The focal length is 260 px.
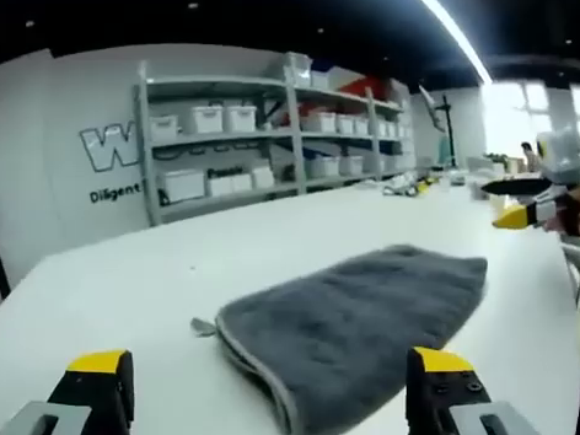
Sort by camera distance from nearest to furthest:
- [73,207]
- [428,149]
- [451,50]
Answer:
[73,207]
[451,50]
[428,149]

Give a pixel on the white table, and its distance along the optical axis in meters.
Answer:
[90,301], 0.337 meters

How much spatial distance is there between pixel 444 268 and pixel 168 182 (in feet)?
7.547

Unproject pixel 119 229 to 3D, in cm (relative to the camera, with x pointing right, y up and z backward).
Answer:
(-169.5, -8.8, -221.8)

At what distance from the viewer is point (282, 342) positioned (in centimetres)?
20.5

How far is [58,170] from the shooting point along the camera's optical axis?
5.664ft

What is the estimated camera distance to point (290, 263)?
46.1cm

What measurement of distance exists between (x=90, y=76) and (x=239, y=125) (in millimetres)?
1743

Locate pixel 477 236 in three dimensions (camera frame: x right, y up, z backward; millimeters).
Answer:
(439, -33, -494)

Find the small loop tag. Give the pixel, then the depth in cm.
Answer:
(200, 328), 27.2 cm

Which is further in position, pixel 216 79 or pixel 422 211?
pixel 216 79

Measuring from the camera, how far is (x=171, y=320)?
0.293 m

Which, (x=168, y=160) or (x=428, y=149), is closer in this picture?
(x=168, y=160)

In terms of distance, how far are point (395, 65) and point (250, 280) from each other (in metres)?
5.046

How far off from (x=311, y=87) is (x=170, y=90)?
1542mm

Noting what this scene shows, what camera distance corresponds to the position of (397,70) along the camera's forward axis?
13.752 feet

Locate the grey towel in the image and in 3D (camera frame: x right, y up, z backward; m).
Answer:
(354, 326), at (0.061, -0.098, -0.220)

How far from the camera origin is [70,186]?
183.6 centimetres

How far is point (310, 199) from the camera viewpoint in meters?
1.205

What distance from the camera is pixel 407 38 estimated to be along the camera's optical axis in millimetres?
3011
